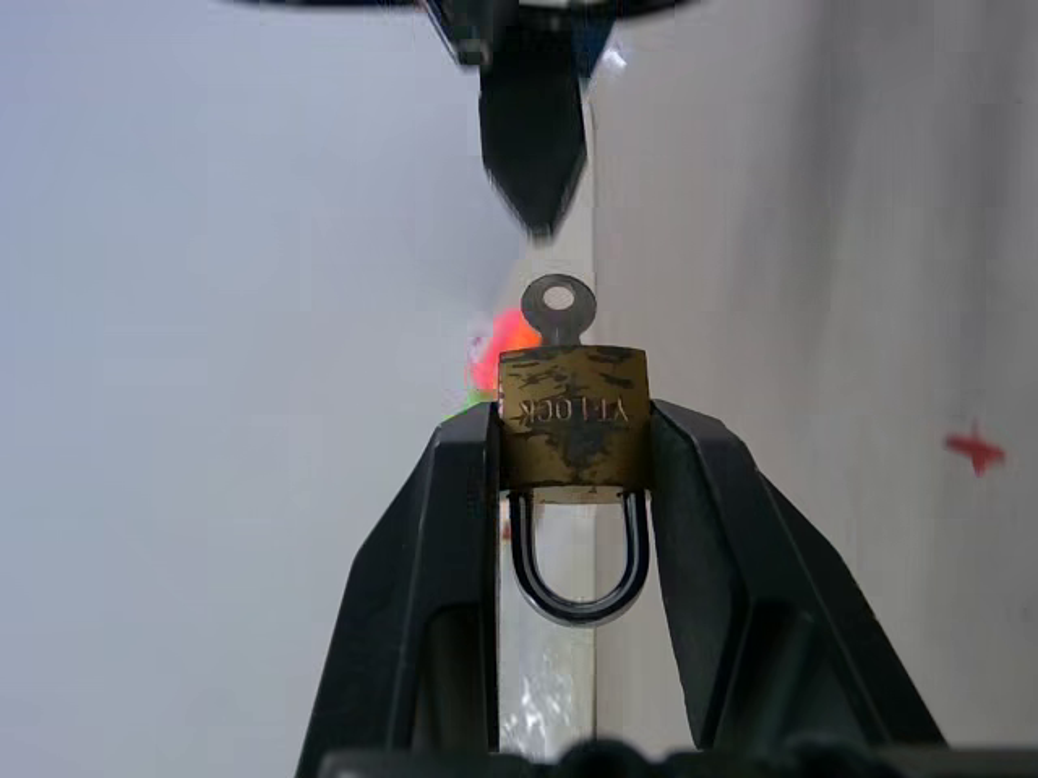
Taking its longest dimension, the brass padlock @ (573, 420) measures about 6 cm.
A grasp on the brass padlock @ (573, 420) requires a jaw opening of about 2 cm.
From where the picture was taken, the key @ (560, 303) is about 11 cm away.
